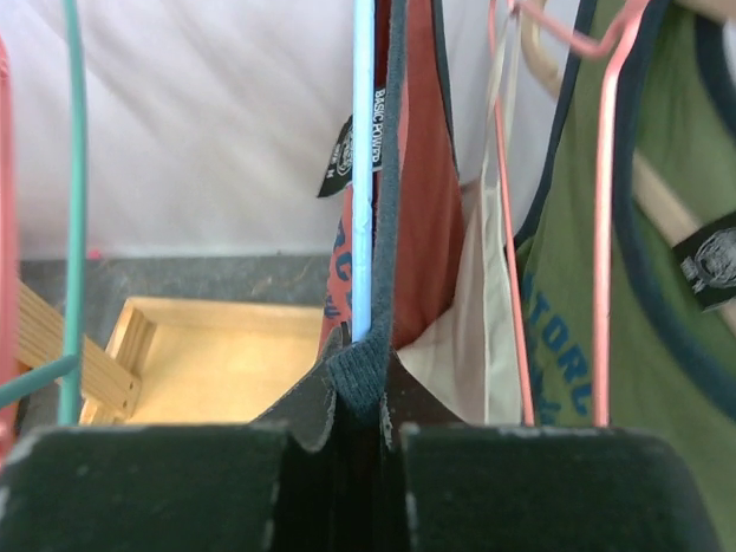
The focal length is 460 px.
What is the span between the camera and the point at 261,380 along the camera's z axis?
1.868ft

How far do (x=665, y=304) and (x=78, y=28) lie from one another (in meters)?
0.508

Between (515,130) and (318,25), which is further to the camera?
(515,130)

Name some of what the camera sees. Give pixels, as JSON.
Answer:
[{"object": "thin blue hanger", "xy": [363, 169]}, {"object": "pale garment", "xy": [476, 335]}, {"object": "pink wire hanger", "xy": [604, 228]}]

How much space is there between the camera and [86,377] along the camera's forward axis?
1.492 feet

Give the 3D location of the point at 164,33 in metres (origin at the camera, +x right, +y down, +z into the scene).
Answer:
(-0.185, -0.220, 0.416)

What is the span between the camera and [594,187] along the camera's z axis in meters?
0.273

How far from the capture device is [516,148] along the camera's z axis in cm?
52.8

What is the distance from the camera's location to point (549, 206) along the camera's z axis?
31.8cm

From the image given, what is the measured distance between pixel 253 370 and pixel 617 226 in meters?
0.448

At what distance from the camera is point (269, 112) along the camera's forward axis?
48.9 centimetres

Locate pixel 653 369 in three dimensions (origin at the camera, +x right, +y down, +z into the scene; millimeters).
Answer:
(159, 52, 254)

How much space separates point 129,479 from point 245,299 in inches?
24.56

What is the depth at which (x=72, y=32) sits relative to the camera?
0.409 m

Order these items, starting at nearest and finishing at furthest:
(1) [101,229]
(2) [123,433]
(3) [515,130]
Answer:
1. (2) [123,433]
2. (3) [515,130]
3. (1) [101,229]

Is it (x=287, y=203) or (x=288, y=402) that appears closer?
(x=288, y=402)

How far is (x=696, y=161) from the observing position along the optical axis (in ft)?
0.743

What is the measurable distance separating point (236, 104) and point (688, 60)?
0.398 metres
